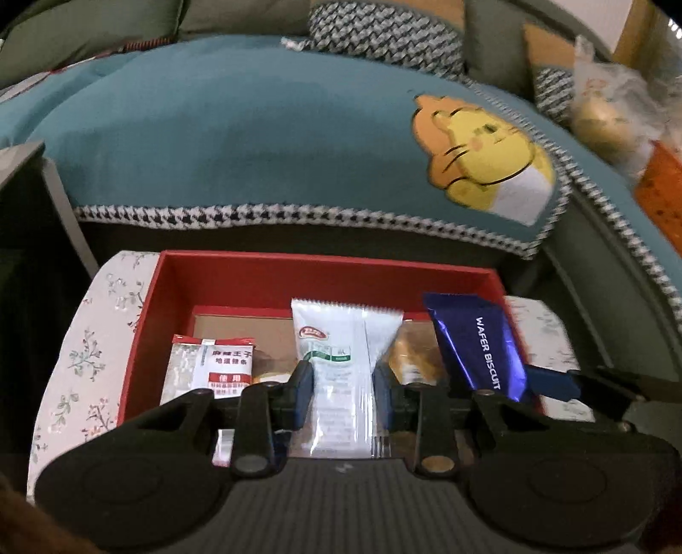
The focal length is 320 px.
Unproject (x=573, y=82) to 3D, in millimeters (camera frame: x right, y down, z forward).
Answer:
(523, -485, 454)

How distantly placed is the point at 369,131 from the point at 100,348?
1.136 feet

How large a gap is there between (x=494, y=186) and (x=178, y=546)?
1.412 ft

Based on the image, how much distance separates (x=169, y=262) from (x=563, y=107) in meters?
0.818

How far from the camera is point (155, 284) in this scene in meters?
0.198

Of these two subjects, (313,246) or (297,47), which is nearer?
(313,246)

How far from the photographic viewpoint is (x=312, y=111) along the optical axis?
0.949ft

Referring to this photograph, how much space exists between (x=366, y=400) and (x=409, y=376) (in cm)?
9.2

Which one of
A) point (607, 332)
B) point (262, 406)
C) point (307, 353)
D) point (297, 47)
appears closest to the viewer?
point (262, 406)

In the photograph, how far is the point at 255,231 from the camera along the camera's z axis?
359 mm

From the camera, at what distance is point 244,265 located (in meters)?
0.235

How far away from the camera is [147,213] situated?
11.85 inches

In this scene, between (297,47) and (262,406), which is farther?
(297,47)

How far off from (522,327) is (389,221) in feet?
0.685

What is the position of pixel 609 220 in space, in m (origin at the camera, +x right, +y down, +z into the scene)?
(0.385, -0.109, 0.331)

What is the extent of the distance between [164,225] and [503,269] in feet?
1.967

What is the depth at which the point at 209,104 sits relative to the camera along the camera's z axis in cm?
26.6

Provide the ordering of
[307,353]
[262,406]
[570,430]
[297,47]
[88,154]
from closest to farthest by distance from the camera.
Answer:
[570,430] → [262,406] → [307,353] → [88,154] → [297,47]

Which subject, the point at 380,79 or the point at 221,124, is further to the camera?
the point at 380,79

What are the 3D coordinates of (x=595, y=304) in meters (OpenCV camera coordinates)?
(0.376, 0.012, 0.365)

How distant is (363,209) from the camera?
36.8 centimetres

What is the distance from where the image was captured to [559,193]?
36.8cm

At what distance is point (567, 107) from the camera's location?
19.80 inches
